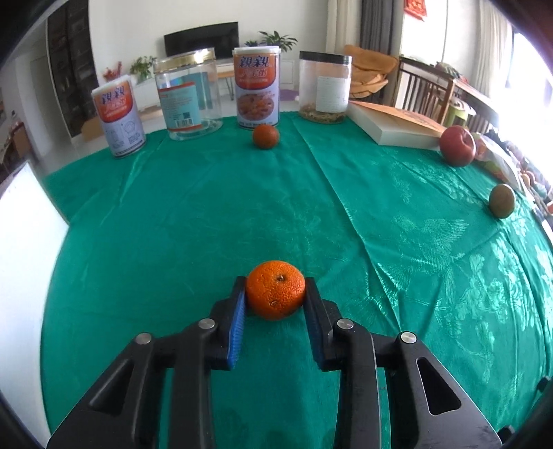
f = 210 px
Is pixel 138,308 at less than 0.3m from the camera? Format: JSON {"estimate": true}
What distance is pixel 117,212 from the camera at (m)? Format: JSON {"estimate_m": 0.175}
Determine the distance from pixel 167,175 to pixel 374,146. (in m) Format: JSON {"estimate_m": 0.266}
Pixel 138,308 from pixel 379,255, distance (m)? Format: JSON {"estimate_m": 0.176}
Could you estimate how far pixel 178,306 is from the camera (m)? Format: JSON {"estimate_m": 0.121}
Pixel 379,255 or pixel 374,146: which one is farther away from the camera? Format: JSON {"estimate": "pixel 374,146"}
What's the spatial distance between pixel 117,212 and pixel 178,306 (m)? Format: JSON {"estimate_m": 0.130}
